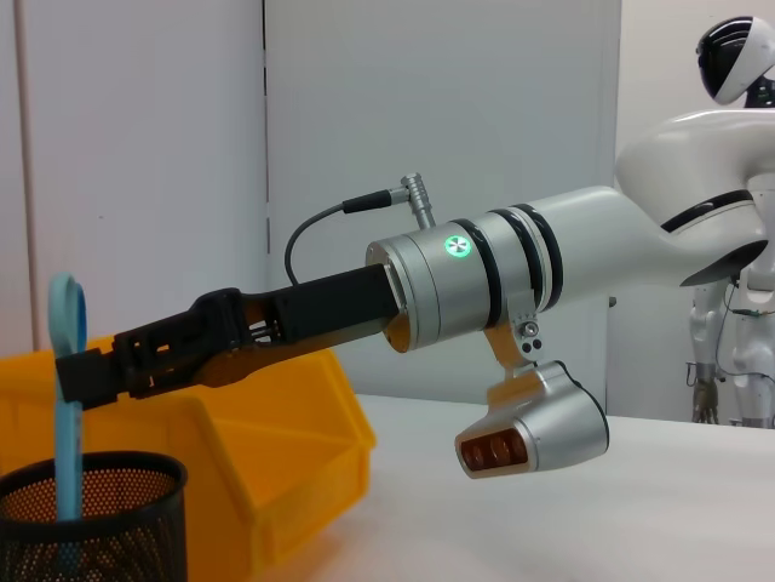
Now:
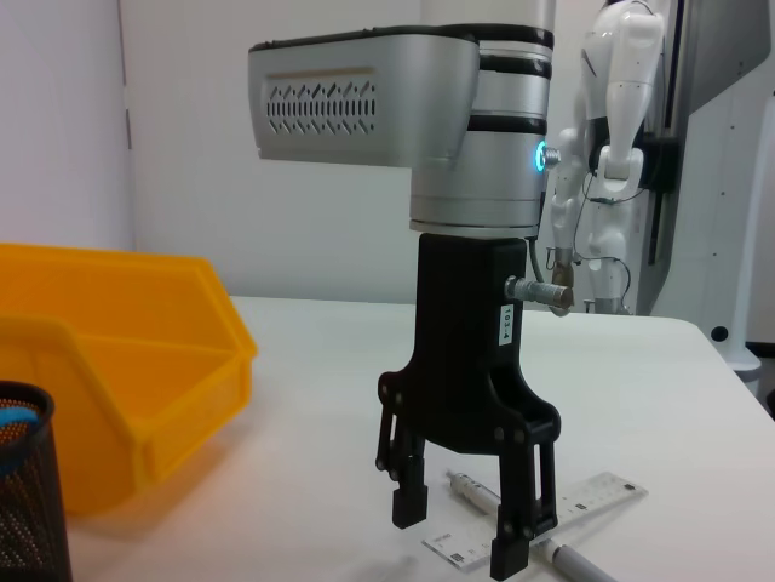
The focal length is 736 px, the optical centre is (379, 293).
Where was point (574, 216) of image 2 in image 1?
[716, 329]
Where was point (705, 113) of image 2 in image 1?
out of view
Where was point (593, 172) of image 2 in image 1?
[735, 283]
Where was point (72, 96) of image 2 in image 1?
[221, 205]
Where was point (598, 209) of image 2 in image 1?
[742, 321]
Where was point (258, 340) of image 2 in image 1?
[379, 436]
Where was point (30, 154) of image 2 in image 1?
[182, 256]
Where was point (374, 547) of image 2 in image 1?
out of view
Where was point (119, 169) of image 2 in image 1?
[258, 271]
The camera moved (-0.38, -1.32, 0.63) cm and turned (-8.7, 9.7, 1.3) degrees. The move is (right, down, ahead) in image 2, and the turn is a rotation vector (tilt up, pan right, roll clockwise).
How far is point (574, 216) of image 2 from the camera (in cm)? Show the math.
Match in image 1: (716, 329)
Lens distortion: small
Corrected for the turn = (716, 329) rotated by (8.7, -9.7, -1.3) degrees = (575, 212)
Disparity in y = 212 − 216 = -4 px, too small to triangulate
Depth ≈ 224.1 cm
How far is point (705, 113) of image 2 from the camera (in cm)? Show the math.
Match in image 1: out of view, so can't triangulate
Depth ≈ 181.6 cm
